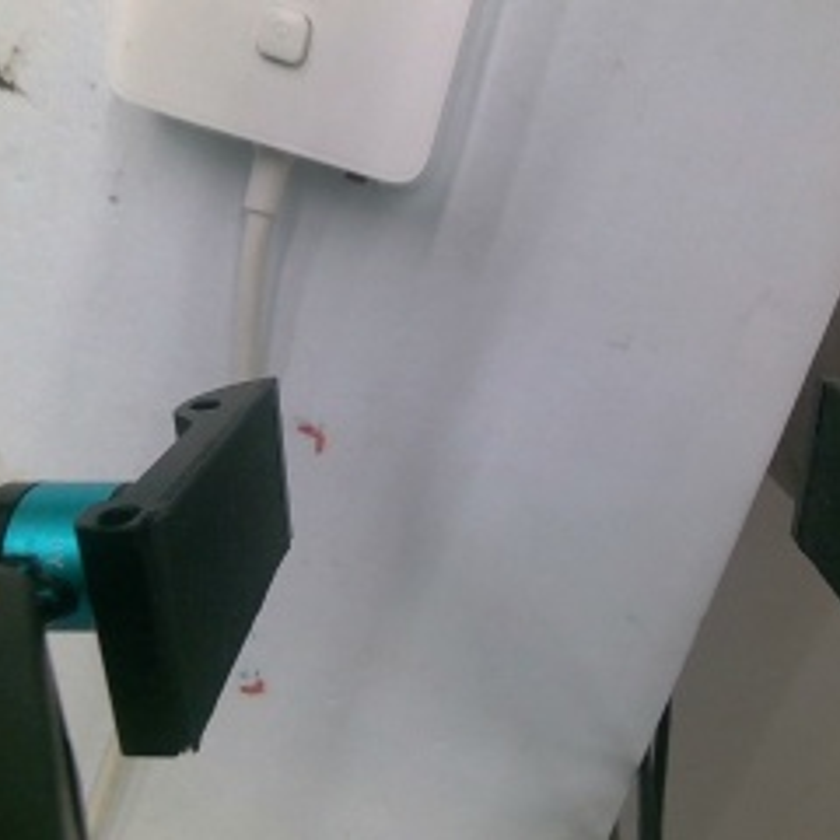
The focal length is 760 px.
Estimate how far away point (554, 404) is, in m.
0.242
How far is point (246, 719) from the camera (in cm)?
26.9
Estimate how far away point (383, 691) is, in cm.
26.7
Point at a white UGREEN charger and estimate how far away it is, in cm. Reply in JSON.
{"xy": [313, 78], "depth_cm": 19.0}
